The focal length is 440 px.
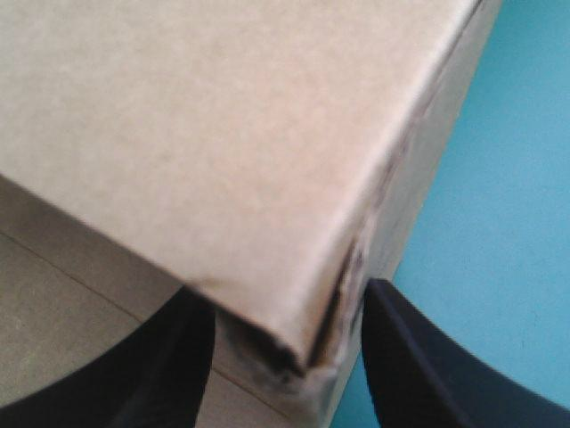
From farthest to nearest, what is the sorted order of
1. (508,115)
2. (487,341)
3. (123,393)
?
(508,115), (487,341), (123,393)

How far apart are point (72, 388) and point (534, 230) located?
24.8 centimetres

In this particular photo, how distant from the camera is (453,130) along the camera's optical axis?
278 mm

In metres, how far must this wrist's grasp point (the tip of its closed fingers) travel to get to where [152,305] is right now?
0.150

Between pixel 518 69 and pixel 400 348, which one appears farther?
pixel 518 69

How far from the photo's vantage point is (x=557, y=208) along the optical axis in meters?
0.250

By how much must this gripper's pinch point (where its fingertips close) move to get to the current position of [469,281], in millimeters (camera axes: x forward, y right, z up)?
(116, 98, -15)

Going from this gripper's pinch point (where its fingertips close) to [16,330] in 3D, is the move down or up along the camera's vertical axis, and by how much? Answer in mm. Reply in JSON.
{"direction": "down", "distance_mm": 46}

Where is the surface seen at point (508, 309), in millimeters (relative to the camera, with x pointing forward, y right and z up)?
(230, 116, -60)

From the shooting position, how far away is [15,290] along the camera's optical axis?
0.261 metres

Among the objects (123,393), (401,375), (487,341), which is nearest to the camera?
(123,393)

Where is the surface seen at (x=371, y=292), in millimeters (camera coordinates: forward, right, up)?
(111, 22, -25)

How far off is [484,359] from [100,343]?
7.95 inches

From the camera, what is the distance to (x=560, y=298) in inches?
9.06

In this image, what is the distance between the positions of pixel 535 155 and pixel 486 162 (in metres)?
0.029

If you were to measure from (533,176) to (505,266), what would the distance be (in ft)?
0.193

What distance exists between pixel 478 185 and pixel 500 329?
0.082 m

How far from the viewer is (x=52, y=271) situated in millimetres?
264

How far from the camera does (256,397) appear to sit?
0.222 metres

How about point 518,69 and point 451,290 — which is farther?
point 518,69

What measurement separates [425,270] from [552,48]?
180mm

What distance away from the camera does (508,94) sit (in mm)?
285

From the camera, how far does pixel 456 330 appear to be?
22.8 centimetres

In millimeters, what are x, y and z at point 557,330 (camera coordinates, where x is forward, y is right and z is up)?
(224, 138, -69)

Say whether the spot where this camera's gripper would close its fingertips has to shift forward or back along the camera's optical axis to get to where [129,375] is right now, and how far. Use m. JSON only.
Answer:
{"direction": "back", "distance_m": 0.050}

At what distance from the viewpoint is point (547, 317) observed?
8.92 inches
